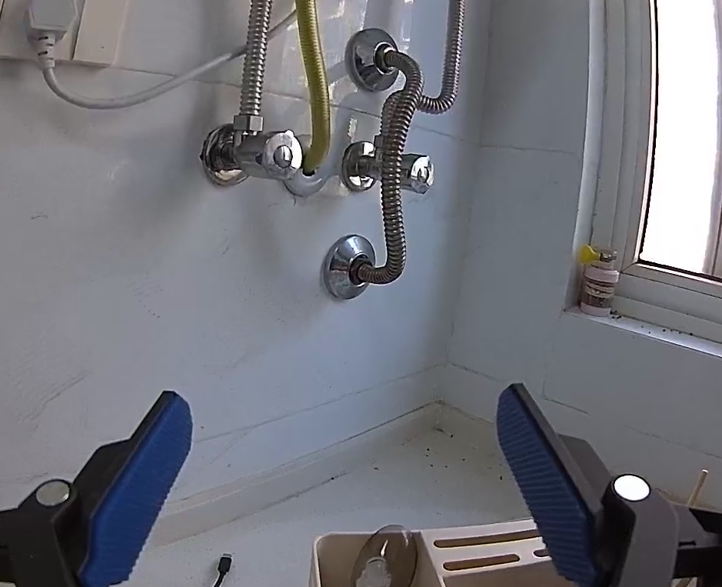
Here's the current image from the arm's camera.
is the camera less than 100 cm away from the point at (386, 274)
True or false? True
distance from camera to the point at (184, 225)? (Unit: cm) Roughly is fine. ~33 cm
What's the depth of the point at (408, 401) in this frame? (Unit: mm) ~619 mm
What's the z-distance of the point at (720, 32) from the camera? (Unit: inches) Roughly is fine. ~16 in
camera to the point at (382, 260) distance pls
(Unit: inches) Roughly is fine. ~20 in
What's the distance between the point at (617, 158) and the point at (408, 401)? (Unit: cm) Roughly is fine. ~42 cm
